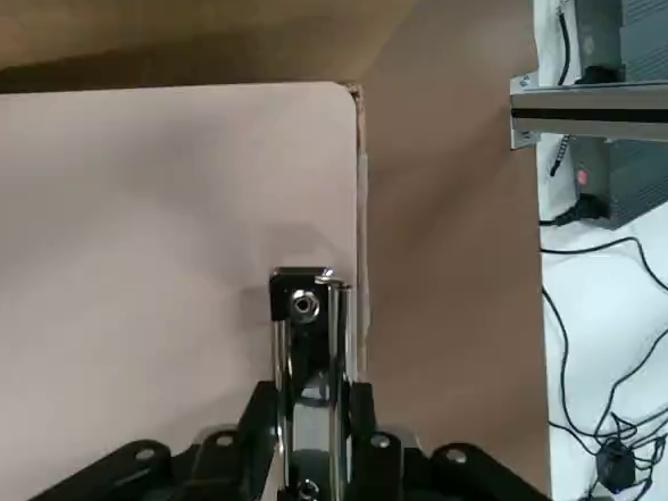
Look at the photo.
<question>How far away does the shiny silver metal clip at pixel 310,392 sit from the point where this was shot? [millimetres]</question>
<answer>Around 143 mm.</answer>
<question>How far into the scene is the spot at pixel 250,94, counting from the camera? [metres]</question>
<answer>Around 0.151 m.</answer>
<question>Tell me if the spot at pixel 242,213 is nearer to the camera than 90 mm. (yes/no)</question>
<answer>No.</answer>
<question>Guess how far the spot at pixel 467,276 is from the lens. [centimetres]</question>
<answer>Around 53.3 cm.</answer>
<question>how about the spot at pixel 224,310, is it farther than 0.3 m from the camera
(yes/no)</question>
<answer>No.</answer>
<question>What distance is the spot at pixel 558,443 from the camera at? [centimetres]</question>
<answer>Around 69.4 cm.</answer>
